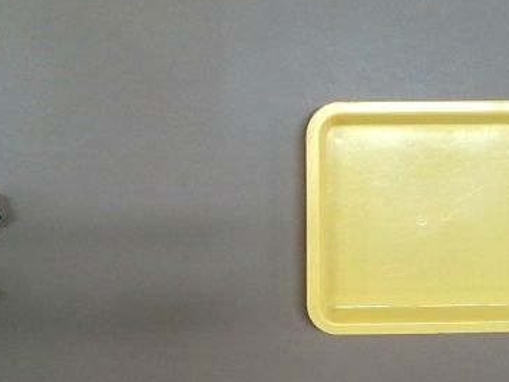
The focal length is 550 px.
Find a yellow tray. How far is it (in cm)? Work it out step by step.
Pixel: (457, 218)
Edges: (456, 102), (458, 333)
Size in pixels = sqrt((458 - 456)**2 + (333 - 102)**2) = 231 px
Physical size ~ 26.5 cm
Depth = focal length * physical size / size in pixels = 550 * 26.5 / 231 = 63.1 cm
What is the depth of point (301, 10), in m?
0.599
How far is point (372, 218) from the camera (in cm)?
64.5
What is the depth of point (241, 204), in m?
0.640
